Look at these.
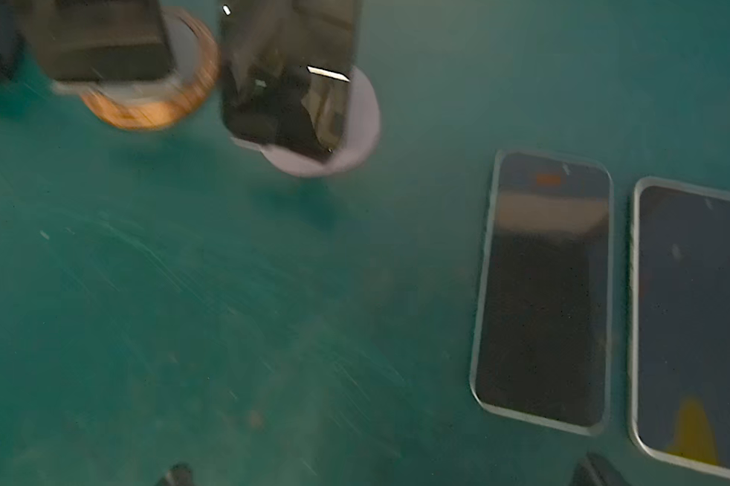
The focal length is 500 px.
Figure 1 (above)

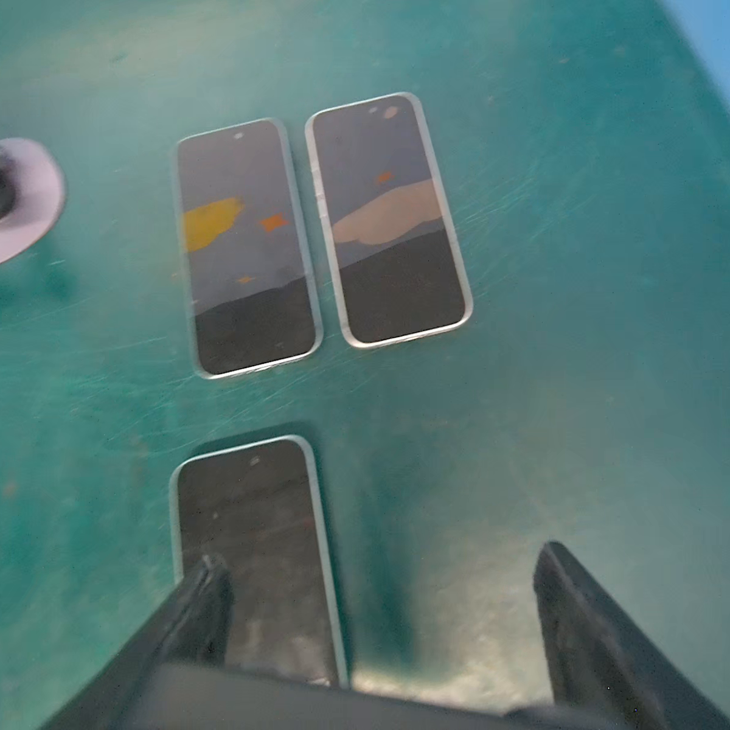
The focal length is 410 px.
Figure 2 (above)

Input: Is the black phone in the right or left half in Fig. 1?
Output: right
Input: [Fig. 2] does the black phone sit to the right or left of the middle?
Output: left
